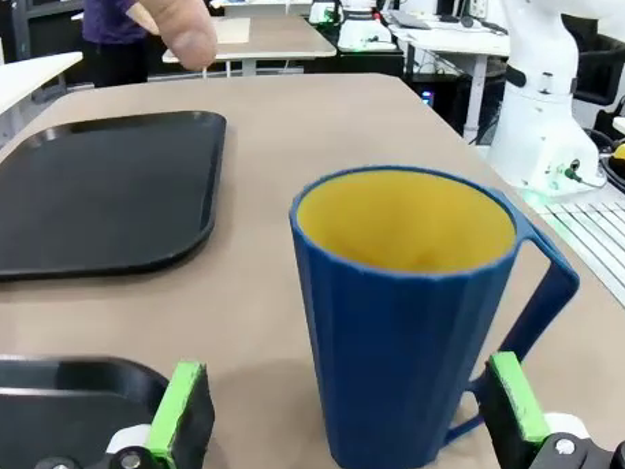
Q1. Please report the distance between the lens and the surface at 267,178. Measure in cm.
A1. Roughly 46.8cm.

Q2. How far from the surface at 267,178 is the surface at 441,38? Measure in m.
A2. Roughly 1.662m.

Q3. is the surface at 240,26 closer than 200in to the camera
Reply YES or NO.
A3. YES.

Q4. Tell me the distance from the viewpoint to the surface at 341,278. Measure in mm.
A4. Roughly 142mm.

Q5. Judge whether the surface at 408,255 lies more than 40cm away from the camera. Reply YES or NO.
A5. NO.

